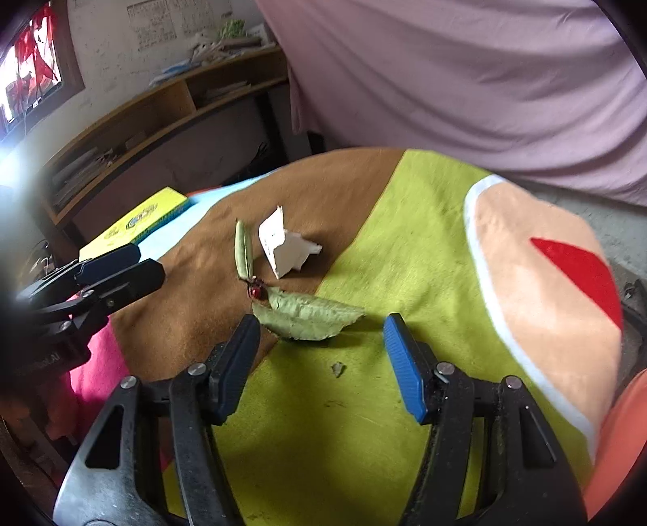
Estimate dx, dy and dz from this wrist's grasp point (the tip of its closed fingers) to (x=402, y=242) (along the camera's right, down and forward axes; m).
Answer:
(0.050, -0.046, 0.016)

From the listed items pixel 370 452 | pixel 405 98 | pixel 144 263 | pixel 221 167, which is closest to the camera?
pixel 370 452

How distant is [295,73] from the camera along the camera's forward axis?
0.787 meters

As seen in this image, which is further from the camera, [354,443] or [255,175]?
[255,175]

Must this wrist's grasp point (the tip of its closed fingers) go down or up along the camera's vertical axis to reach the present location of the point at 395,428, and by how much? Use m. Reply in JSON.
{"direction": "down", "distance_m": 0.032}

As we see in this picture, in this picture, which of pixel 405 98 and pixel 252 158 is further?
pixel 252 158

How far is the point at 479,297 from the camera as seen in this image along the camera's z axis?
11.1 cm

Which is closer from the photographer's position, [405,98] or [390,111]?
[405,98]

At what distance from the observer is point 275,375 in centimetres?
11.0

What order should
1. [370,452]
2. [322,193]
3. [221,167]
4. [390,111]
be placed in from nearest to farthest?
1. [370,452]
2. [322,193]
3. [390,111]
4. [221,167]

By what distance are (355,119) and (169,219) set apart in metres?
0.821

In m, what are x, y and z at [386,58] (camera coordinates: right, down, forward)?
(0.227, -0.671, 0.614)

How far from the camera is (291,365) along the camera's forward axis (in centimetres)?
11.3

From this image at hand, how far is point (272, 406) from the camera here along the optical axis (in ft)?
0.320

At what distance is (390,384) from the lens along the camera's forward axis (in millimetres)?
94

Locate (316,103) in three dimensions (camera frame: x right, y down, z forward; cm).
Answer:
(-0.8, -61.9, 86.4)

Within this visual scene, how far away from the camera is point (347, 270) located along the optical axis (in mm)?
146

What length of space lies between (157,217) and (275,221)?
22.2cm

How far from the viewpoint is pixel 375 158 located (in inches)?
8.50

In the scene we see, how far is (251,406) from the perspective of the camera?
0.320 ft

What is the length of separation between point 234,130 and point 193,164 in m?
0.286

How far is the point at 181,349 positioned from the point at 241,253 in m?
0.073

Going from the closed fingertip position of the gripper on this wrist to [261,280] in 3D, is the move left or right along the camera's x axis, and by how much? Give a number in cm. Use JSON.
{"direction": "left", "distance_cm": 3.7}

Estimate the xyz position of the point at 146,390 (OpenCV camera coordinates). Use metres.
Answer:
(-0.060, 0.046, 0.062)

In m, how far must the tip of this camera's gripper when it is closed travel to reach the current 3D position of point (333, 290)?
0.022

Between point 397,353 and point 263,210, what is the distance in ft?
0.508
